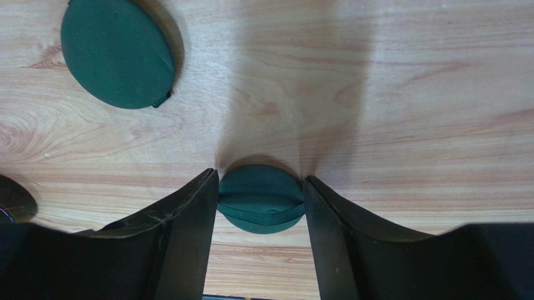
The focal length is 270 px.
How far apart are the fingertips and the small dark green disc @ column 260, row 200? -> About 0.012 m from the small dark green disc @ column 260, row 200.
